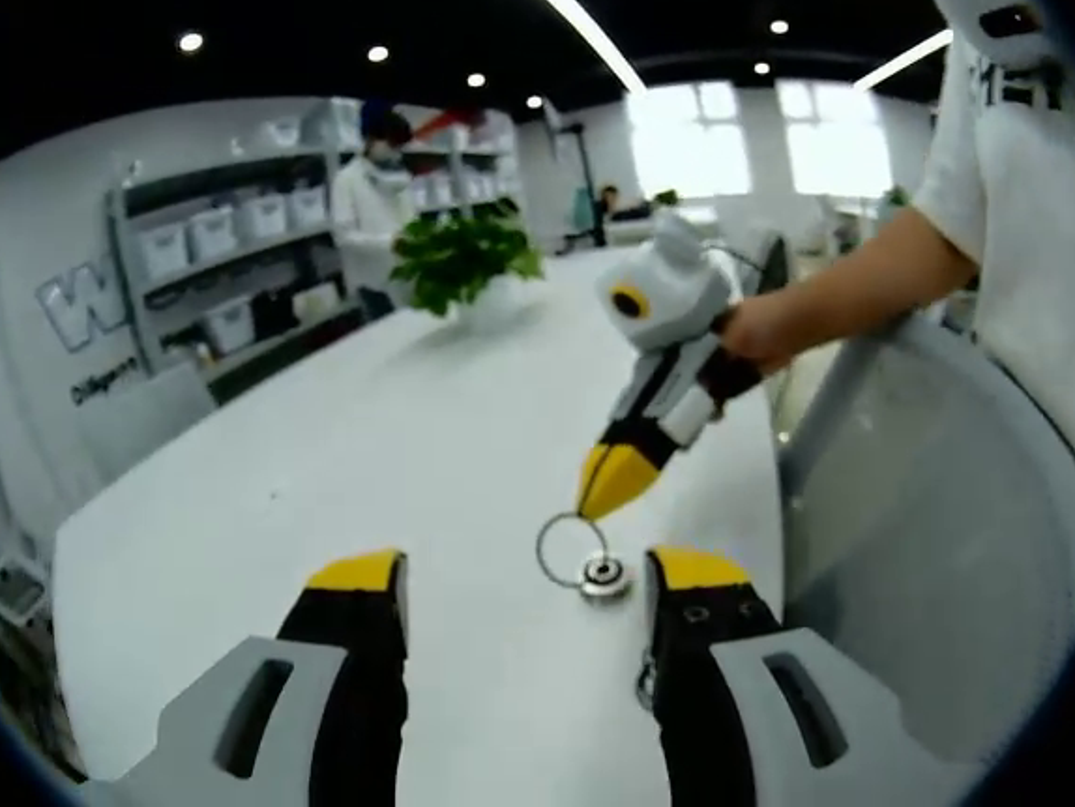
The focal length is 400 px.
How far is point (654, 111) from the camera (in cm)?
400.6
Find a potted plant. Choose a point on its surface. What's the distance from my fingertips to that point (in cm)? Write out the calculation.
Where the fingertips would meet: at (526, 555), depth ≈ 11.6 cm
Potted plant: at (459, 263), depth ≈ 85.5 cm
Ahead = object depth − fingertip depth = 85.5 − 11.6 = 73.9 cm
Right of the fingertips ≈ -12.7 cm
Down from the fingertips ≈ -29.2 cm
Distance = √(ahead² + right² + down²) = √(73.9² + (-12.7)² + (-29.2)²) = 80.5 cm
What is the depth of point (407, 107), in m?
3.207
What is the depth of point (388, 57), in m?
2.655
